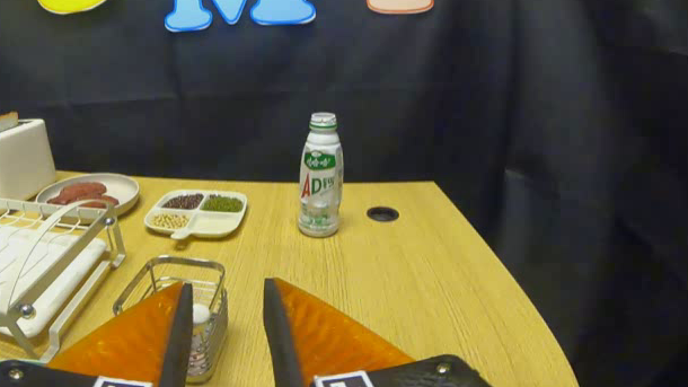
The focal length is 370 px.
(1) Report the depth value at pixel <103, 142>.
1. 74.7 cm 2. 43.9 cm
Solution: 1
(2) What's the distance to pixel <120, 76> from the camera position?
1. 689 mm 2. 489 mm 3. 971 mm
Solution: 1
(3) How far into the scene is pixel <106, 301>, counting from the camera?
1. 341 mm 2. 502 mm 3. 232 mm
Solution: 1
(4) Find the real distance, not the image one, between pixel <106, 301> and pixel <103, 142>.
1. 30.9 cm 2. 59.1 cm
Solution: 2
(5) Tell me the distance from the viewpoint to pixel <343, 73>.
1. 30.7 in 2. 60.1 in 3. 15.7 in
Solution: 1
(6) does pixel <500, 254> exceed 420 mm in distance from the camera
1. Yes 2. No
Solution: 1
